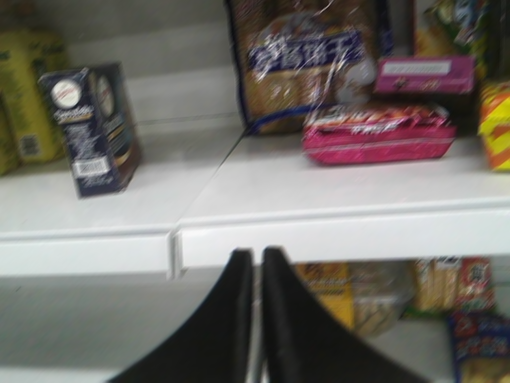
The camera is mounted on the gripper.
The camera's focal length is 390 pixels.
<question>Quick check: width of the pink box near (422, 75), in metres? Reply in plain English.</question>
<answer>About 0.03 metres, judging by the image.</answer>
